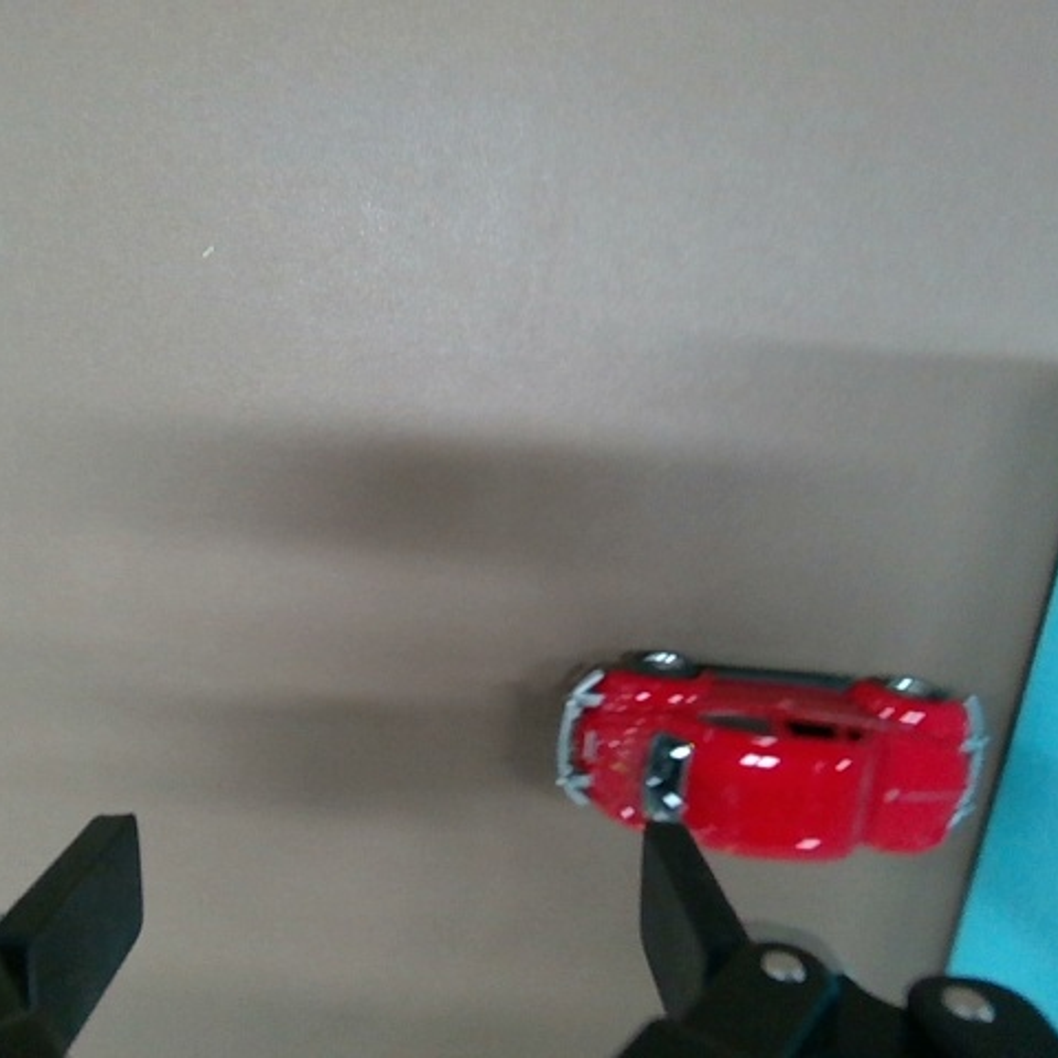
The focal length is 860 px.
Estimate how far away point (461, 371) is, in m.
0.232
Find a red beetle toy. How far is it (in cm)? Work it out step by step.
Pixel: (770, 761)
Opposite edges: (557, 737), (978, 785)
Size in the image = √((978 - 557)² + (785 - 737)²) = 424 px
Actual size ≈ 11.1 cm
Depth = focal length × actual size / size in the image = 860 × 11.1 / 424 = 22.5 cm
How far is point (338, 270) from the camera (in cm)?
22.8
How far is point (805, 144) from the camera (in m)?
0.218
